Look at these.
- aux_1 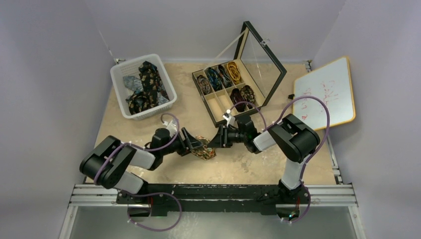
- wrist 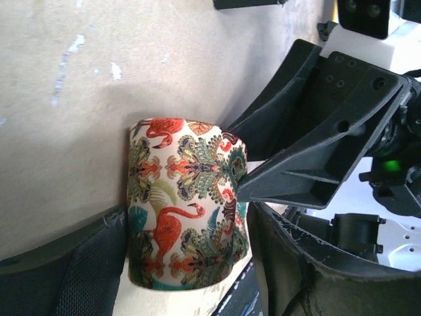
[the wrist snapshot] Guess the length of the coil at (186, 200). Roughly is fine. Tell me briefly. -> Best guess, 77 millimeters.
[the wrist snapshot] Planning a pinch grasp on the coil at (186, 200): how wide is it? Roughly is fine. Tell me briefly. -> About 53 millimeters.
